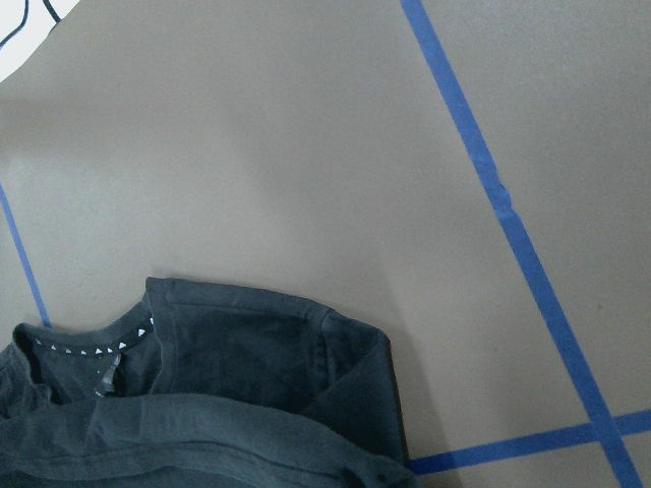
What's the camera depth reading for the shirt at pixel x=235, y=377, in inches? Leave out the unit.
12.9

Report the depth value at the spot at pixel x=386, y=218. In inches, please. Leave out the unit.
10.7

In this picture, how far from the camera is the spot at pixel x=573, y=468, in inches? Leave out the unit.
9.3

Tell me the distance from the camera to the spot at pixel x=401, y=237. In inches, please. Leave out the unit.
10.6

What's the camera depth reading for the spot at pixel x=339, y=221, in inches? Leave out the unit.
11.2

